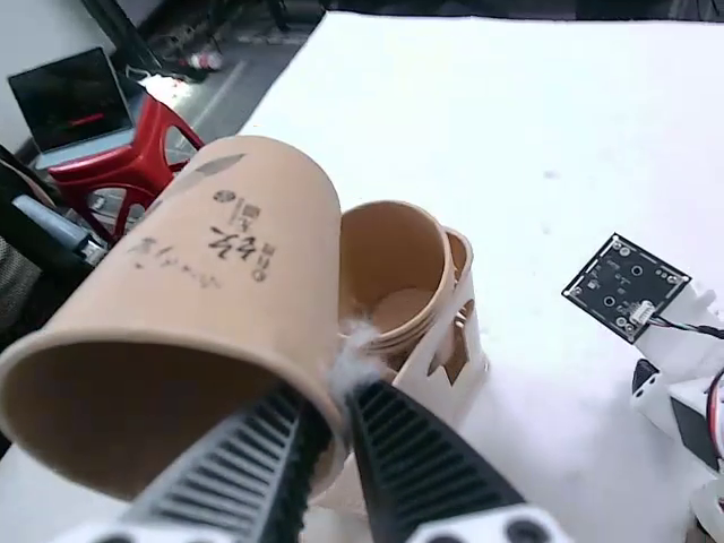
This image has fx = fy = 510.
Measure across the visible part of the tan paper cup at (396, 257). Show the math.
Real size: about 7.8 cm
Opposite edges: (395, 358), (398, 202)
Size in pixels = sqrt((398 - 395)^2 + (358 - 202)^2) = 156 px
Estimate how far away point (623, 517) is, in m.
0.31
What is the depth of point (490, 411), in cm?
35.8
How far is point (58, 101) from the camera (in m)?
1.23
